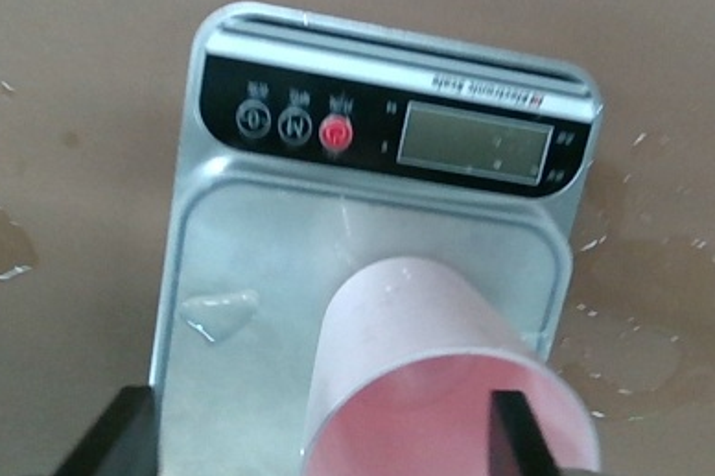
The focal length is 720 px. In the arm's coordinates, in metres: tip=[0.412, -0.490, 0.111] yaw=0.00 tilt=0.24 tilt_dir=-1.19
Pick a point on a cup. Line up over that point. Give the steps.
Cup: pixel (402, 345)
Where the gripper would land: (322, 396)
Gap right in the image ≈ 0.020 m
Gap up in the image ≈ 0.009 m
Image right, in the arm's axes = (cos(yaw), sin(yaw)) = (cos(0.00), sin(0.00)) = (1.000, 0.000)
Image up, in the arm's axes = (-sin(yaw), cos(yaw)) = (0.000, 1.000)
Move = gap right × image right + gap up × image up = 0.020 × (1.000, 0.000) + 0.009 × (0.000, 1.000) = (0.020, 0.009) m
Goal = tip + move = (0.412, -0.490) + (0.020, 0.009) = (0.432, -0.481) m
Distance to move = √(0.020² + 0.009²) = 0.022 m
Lined up before moving (within 0.02 m)? 0.022 ≥ 0.02, so no
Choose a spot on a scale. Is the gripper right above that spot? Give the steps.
Scale: pixel (249, 334)
Where the gripper would land: (322, 396)
Gap right in the image ≈ -0.025 m
Gap up in the image ≈ -0.031 m (measured parallel to the ground, though from here the point appears above the landing spot)
Image right, in the arm's axes = (cos(yaw), sin(yaw)) = (cos(0.00), sin(0.00)) = (1.000, 0.000)
Image up, in the arm's axes = (-sin(yaw), cos(yaw)) = (0.000, 1.000)
Move = gap right × image right + gap up × image up = -0.025 × (1.000, 0.000) + (-0.031) × (0.000, 1.000) = (-0.025, -0.031) m
Goal = tip + move = (0.412, -0.490) + (-0.025, -0.031) = (0.387, -0.521) m
Distance to move = √((-0.025)² + (-0.031)²) = 0.040 m
Lined up (within 0.02 m)? 0.040 ≥ 0.02, so no
